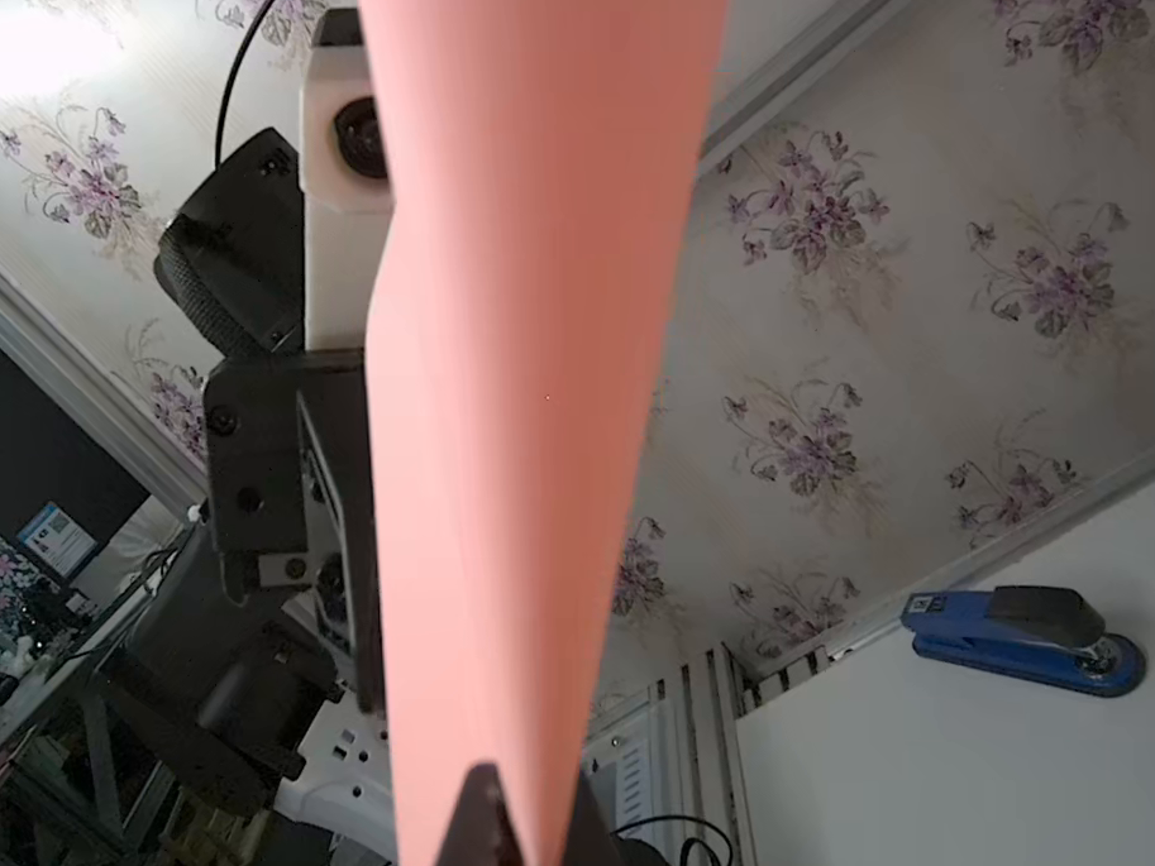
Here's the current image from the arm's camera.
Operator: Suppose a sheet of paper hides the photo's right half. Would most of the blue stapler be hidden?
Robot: yes
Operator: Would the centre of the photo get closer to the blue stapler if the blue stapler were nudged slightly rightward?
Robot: no
